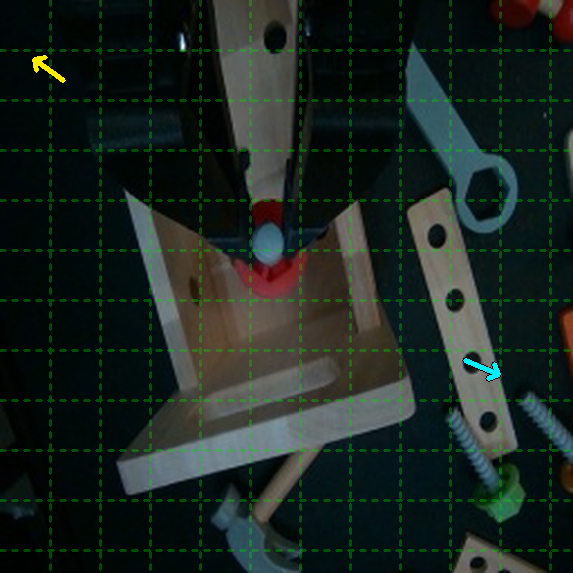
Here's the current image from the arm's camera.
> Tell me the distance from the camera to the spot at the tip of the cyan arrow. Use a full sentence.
Along the camera's viewing axis, the spot at the tip of the cyan arrow is 24.5 cm out.
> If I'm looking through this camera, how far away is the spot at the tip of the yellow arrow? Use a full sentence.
In this image, the depth of the spot at the tip of the yellow arrow is roughly 25.0 cm.
